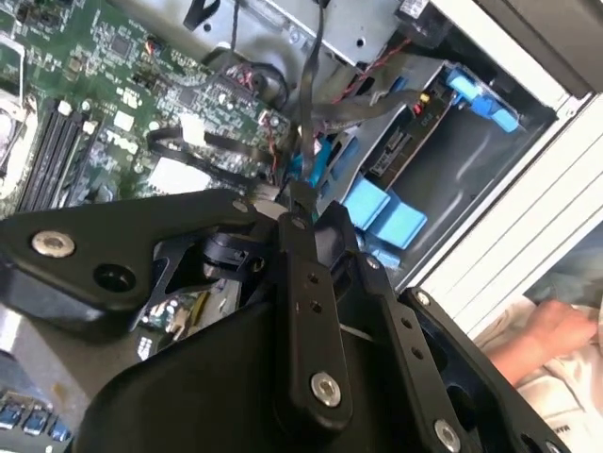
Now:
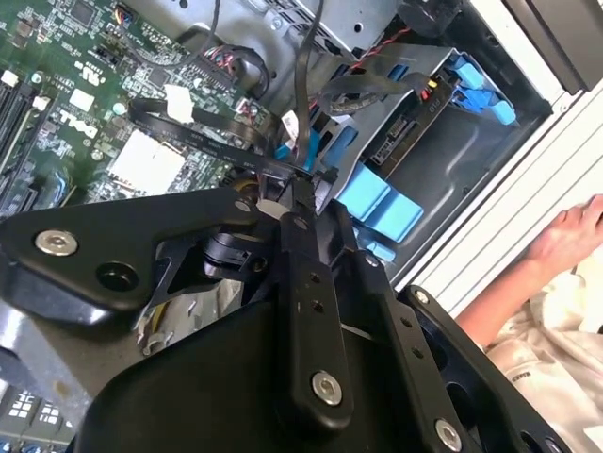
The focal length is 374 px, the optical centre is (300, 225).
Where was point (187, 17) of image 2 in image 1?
[212, 39]
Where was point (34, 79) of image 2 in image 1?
[84, 107]
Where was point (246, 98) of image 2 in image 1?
[267, 110]
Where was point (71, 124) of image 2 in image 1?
[116, 142]
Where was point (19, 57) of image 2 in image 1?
[72, 88]
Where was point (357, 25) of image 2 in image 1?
[360, 41]
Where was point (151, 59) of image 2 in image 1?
[180, 81]
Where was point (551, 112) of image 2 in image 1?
[556, 118]
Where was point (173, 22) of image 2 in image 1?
[199, 45]
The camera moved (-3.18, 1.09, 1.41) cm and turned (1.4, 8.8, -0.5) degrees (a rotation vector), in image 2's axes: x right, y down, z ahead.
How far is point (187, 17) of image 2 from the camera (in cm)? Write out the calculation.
In image 1: (212, 39)
Lens distortion: small
Corrected for the turn = (212, 39) rotated by (-1.4, -8.8, 0.5) degrees = (152, 40)
Parallax in x = 152 - 187 = -35 px
Pixels from centre = 152 - 300 = -148 px
Depth = (focal length * move right - pixels from centre * move ahead) / parallax = (374 * (-3.18) - (-148) * 1.41) / (-35) = (-1189.32 - (-208.68)) / (-35) = -980.64 / (-35) = 28.0 cm
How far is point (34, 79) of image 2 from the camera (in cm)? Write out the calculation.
In image 1: (84, 107)
Lens distortion: small
Corrected for the turn = (84, 107) rotated by (-1.4, -8.8, 0.5) degrees = (3, 102)
Parallax in x = 3 - 34 = -31 px
Pixels from centre = 3 - 300 = -297 px
Depth = (focal length * move right - pixels from centre * move ahead) / parallax = (374 * (-3.18) - (-297) * 1.41) / (-31) = (-1189.32 - (-418.77)) / (-31) = -770.55 / (-31) = 24.9 cm
